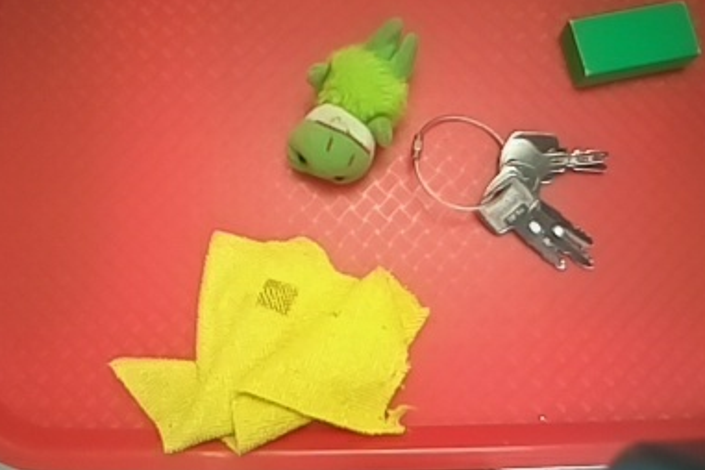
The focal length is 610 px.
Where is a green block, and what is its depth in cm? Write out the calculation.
Location: (628, 41)
Opposite edges: (565, 55), (694, 31)
Apparent size = sqrt((694 - 565)**2 + (55 - 31)**2) = 131 px
Actual size ~ 6.5 cm
Depth = focal length * actual size / apparent size = 610 * 6.5 / 131 = 30.3 cm
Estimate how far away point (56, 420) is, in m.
0.284
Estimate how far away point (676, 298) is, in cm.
29.2
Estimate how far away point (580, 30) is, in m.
0.285
